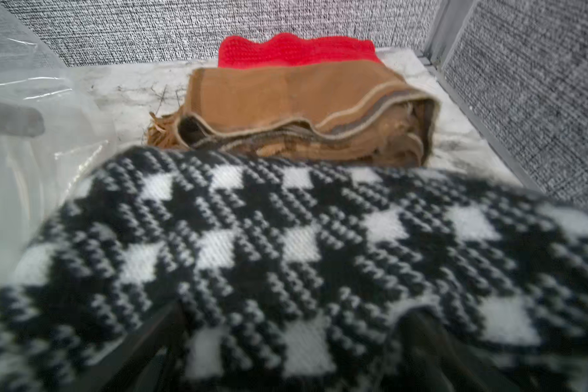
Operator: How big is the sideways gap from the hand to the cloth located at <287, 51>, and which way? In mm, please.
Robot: 12 to the left
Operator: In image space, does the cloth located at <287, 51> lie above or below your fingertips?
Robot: above
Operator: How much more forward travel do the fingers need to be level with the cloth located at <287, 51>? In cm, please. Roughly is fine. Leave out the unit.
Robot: 30
